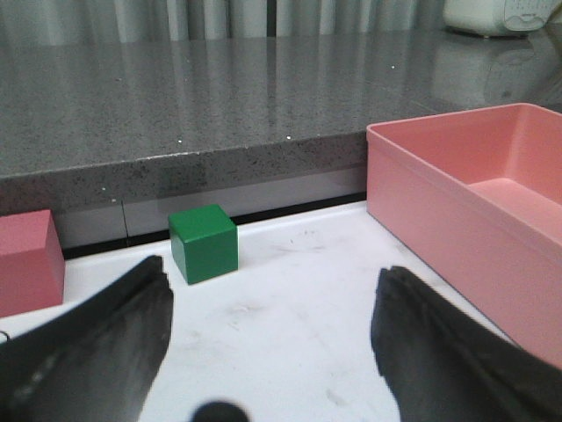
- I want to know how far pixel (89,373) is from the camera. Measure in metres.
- ~0.076 metres.
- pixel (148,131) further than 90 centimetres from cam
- Nope.
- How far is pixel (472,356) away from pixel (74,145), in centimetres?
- ~42.5 centimetres.
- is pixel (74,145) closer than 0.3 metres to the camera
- Nope.
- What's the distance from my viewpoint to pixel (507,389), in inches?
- ~2.6 inches.
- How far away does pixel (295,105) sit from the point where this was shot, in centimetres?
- ~55.5 centimetres.
